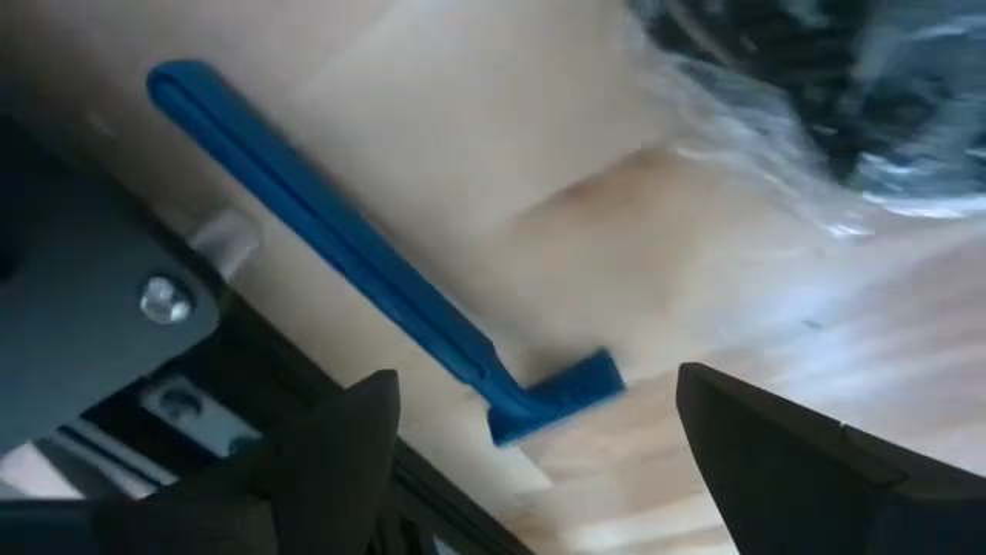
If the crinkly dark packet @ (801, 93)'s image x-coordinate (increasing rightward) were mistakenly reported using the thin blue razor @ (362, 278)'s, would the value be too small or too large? too small
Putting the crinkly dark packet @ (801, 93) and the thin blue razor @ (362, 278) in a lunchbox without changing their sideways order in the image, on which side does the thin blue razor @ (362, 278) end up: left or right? left
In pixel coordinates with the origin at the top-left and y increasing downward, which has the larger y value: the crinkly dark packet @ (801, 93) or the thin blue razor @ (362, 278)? the thin blue razor
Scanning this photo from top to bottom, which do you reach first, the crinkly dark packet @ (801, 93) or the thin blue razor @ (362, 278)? the crinkly dark packet
